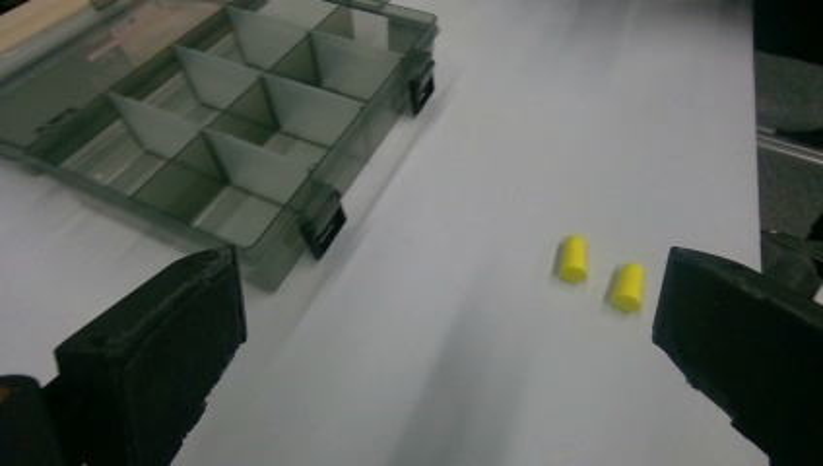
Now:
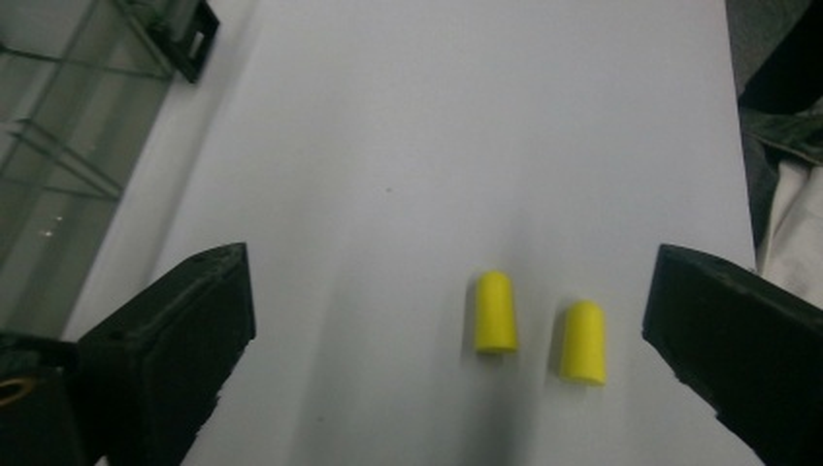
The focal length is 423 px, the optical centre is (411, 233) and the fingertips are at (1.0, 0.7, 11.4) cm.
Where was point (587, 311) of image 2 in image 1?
[634, 265]
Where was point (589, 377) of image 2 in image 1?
[632, 296]
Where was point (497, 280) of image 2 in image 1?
[579, 236]
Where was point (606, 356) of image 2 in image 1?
[644, 290]
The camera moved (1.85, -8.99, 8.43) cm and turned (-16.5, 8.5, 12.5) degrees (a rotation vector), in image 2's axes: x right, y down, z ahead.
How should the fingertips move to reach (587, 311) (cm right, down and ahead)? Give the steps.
Same point in image 1: (634, 265)
Lens distortion: small
Without the rotation = (634, 265) rotated by (16.5, -8.5, -12.5) degrees = (554, 103)
Disparity in y = 103 - 311 = -208 px
Pixels from centre = 103 - 233 = -130 px
Depth = (focal length · move down - pixels from centre · move ahead) / disparity = (423 · (-8.99) - (-130) · 8.43) / (-208) = (-3802.77 - (-1095.9)) / (-208) = -2706.87 / (-208) = 13.0 cm
Right of the camera = (x - centre x) · depth / focal length = (587 - 411) · 13.0 / 423 = 5.4 cm
Down from the camera = (y - centre y) · depth / focal length = (311 - 233) · 13.0 / 423 = 2.4 cm
From the fingertips = (right, down, depth) - fingertips = (5.4, 2.4, 13.0) - (1.0, 0.7, 11.4) = (4.4, 1.7, 1.6) cm
Between the fingers? no
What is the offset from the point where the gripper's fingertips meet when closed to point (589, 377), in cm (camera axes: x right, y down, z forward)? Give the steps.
Same point in image 1: (632, 296)
Lens distortion: small
Without the rotation = (632, 296) rotated by (16.5, -8.5, -12.5) degrees = (555, 133)
Disparity in y = 133 - 377 = -244 px
Pixels from centre = 133 - 233 = -100 px
Depth = (focal length · move down - pixels from centre · move ahead) / disparity = (423 · (-8.99) - (-100) · 8.43) / (-244) = (-3802.77 - (-843)) / (-244) = -2959.77 / (-244) = 12.1 cm
Right of the camera = (x - centre x) · depth / focal length = (589 - 411) · 12.1 / 423 = 5.1 cm
Down from the camera = (y - centre y) · depth / focal length = (377 - 233) · 12.1 / 423 = 4.1 cm
From the fingertips = (right, down, depth) - fingertips = (5.1, 4.1, 12.1) - (1.0, 0.7, 11.4) = (4.1, 3.4, 0.7) cm
Between the fingers? no
